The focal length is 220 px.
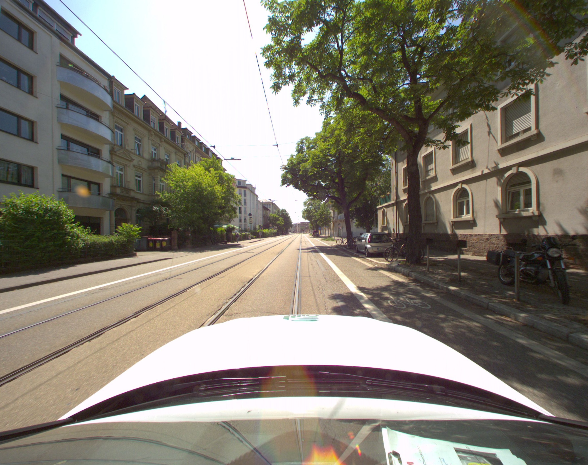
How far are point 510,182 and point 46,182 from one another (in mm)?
26287

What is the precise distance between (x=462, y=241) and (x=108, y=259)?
65.6ft

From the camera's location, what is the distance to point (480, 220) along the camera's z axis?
10.9m

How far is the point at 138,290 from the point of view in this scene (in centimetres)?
576

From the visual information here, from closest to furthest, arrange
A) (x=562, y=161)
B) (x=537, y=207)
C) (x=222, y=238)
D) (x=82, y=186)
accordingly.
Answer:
(x=562, y=161)
(x=537, y=207)
(x=82, y=186)
(x=222, y=238)

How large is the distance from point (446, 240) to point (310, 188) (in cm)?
1209

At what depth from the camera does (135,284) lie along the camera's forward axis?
6.52 metres

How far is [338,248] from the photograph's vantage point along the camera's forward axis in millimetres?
19804

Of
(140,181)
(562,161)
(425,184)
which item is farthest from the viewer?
(140,181)

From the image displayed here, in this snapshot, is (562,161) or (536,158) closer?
(562,161)

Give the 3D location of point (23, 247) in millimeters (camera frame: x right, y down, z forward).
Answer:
(-11165, 652, 8932)

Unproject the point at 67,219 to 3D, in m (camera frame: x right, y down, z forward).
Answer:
(-11.14, -0.56, 10.62)

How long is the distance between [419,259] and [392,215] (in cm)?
1319

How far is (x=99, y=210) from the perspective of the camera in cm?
1856

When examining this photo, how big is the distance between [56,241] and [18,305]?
24.5 ft

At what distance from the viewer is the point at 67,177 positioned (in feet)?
53.7

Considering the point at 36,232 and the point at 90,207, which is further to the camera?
the point at 90,207

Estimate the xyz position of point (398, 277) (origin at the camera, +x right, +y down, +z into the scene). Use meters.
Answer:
(3.24, 1.48, 7.11)

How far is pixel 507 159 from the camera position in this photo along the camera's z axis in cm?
942

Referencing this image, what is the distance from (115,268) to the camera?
9.93 metres

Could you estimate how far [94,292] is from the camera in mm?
5608

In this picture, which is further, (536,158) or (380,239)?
(380,239)

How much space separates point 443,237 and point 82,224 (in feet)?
67.8
